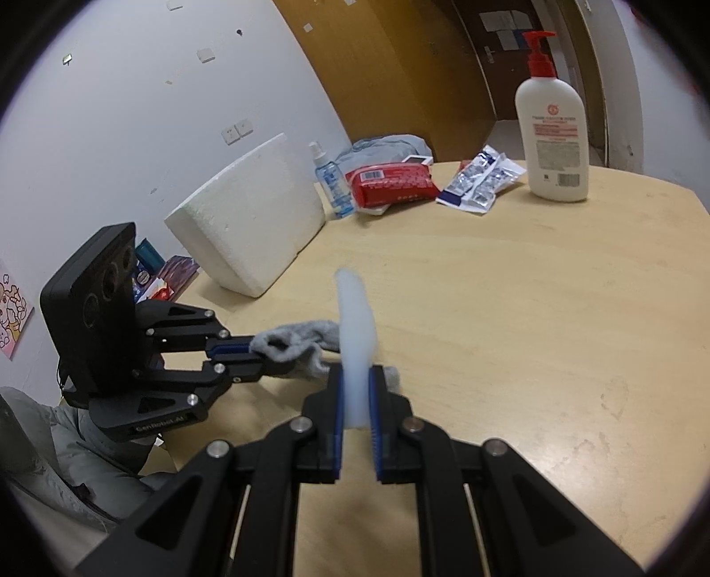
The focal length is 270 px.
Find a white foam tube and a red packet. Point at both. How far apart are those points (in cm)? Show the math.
White foam tube: at (355, 320), depth ≈ 14.0 cm
Red packet: at (391, 182), depth ≈ 32.6 cm
Difference in the image plane ≈ 17.0 cm
Depth difference = 32.6 - 14.0 = 18.6 cm
Straight-line distance = √(difference in the image plane² + depth difference²) = √(17.0² + 18.6²) = 25.2 cm
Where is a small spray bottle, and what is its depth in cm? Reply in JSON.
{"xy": [331, 184], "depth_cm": 38.2}
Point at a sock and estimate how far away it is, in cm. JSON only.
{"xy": [293, 344], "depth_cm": 15.1}
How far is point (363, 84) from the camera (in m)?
1.274
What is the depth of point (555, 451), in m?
0.106
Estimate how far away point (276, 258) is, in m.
0.355
